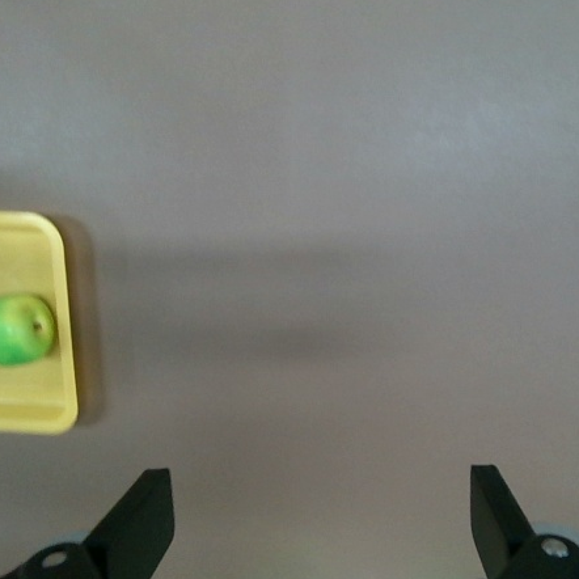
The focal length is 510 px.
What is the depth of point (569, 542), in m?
0.102
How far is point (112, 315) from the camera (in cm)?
60.6
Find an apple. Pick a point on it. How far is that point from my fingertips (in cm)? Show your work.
Where the fingertips would meet: pixel (322, 476), depth ≈ 16.4 cm
Apple: pixel (9, 332), depth ≈ 54.0 cm
Ahead = object depth − fingertip depth = 54.0 − 16.4 = 37.6 cm
Right of the fingertips ≈ -36.1 cm
Down from the fingertips ≈ -1.6 cm
Total distance = √(ahead² + right² + down²) = √(37.6² + (-36.1)² + (-1.6)²) = 52.1 cm
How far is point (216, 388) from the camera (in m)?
0.619
